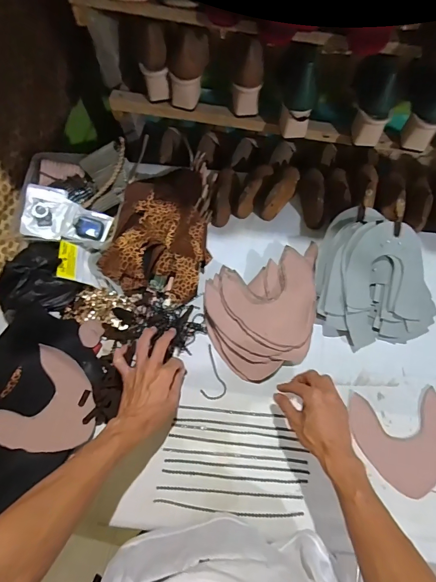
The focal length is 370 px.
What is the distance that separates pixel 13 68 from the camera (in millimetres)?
732

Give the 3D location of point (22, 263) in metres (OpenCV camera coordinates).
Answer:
(-0.348, -0.049, 0.653)

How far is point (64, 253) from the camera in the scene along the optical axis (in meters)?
0.661

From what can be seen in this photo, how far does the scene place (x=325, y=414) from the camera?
0.515 metres

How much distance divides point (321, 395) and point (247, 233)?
37.1 centimetres

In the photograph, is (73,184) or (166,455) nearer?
(166,455)

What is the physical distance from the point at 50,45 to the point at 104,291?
57.8 cm

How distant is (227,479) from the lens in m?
0.602

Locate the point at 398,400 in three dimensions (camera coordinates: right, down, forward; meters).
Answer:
(0.315, 0.192, 0.640)

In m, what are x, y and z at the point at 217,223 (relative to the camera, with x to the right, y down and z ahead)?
(-0.002, -0.135, 0.734)

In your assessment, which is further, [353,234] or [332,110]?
[332,110]

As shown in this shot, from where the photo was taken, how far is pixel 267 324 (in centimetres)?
66.1

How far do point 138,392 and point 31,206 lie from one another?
1.364 ft

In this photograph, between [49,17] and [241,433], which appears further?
[49,17]

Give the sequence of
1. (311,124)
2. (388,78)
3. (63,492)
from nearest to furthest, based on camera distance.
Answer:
(63,492), (388,78), (311,124)

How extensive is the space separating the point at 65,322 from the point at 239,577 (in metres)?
0.480

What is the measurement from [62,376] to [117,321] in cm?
13.1

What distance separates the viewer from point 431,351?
67.1 cm

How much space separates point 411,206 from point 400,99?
19.7 centimetres

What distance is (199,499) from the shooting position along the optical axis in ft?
1.938

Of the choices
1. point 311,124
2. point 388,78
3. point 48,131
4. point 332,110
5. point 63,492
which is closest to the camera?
point 63,492

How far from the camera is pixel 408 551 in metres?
0.380

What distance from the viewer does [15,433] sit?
1.973ft
